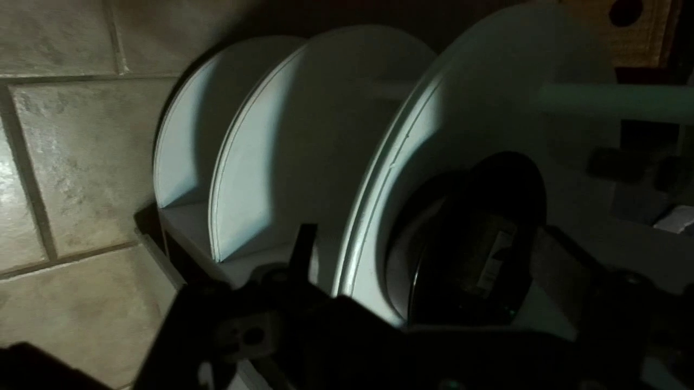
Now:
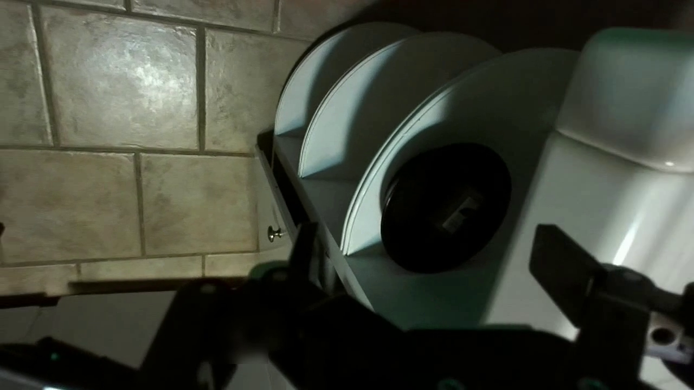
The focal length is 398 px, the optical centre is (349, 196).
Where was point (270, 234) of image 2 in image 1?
hidden
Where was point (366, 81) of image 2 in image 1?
[276, 107]
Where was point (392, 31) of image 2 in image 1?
[279, 44]
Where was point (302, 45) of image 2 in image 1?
[166, 83]
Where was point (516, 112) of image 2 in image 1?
[512, 97]
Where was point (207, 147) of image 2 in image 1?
[61, 252]
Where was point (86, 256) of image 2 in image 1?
out of view
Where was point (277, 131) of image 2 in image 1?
[162, 202]
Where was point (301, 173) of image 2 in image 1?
[218, 255]
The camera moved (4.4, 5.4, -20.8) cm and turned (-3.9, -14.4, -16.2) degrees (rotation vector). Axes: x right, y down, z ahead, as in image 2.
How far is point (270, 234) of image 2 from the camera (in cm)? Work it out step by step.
Match in image 1: hidden, so can't triangulate
Estimated depth ≈ 69.6 cm
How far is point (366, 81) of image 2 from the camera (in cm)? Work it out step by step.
Match in image 1: (276, 107)
Lens distortion: small
Without the rotation = (276, 107) rotated by (3.9, 14.4, 16.2) degrees = (407, 76)
Shift in x = 407 - 366 = 41 px
Pixels from centre = 407 - 349 = 58 px
Depth = (focal length × move right - pixels from centre × move ahead) / shift = (398 × 4.4 - 58 × (-20.8)) / 41 = (1751.2 - (-1206.4)) / 41 = 2957.6 / 41 = 72.1 cm
